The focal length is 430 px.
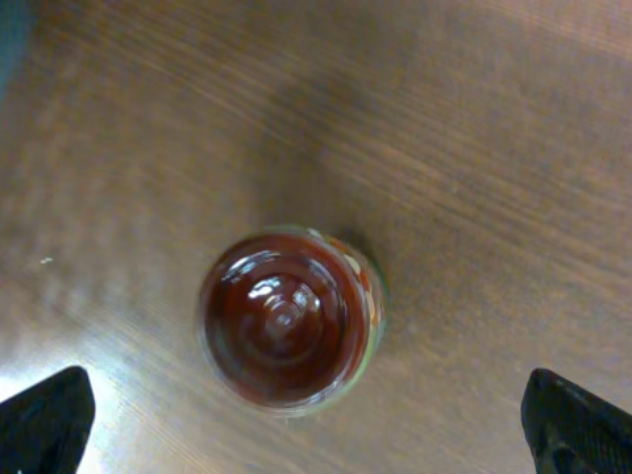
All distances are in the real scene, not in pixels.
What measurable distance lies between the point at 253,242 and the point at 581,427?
10.4cm

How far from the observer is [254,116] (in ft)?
0.812

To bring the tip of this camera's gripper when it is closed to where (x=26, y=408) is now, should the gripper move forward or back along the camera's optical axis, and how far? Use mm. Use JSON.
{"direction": "back", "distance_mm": 22}

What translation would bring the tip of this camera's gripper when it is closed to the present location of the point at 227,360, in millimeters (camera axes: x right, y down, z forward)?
(-28, 9, 55)

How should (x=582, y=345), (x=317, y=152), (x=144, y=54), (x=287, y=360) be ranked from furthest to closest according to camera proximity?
(x=144, y=54)
(x=317, y=152)
(x=582, y=345)
(x=287, y=360)

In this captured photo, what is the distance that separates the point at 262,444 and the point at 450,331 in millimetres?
118

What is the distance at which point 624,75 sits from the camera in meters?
0.203

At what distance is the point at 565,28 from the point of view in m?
0.211

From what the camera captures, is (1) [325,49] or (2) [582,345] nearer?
(2) [582,345]

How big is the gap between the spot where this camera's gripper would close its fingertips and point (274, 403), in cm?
5.4

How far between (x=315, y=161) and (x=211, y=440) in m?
0.167

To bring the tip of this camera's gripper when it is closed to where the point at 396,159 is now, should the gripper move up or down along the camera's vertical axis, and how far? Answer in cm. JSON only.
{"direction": "up", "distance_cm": 7.5}

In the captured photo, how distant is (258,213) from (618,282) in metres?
0.179

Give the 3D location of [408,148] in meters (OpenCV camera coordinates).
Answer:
(0.048, -0.046, 0.225)

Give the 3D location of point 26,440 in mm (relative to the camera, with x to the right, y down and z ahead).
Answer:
(-51, 36, 73)

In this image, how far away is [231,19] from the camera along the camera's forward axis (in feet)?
0.841

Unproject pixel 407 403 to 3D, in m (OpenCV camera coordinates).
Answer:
(0.046, 0.083, 0.215)

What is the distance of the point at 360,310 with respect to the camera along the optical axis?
142 millimetres

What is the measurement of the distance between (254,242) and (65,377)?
0.245 ft

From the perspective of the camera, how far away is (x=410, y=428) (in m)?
0.214

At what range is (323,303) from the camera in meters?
0.143

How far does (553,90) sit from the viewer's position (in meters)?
0.210

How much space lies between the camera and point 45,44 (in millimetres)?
290

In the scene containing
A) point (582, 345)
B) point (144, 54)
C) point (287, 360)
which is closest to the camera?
point (287, 360)

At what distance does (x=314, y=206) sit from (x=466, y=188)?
0.260 feet

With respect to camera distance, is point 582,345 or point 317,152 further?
point 317,152

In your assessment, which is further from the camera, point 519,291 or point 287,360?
point 519,291
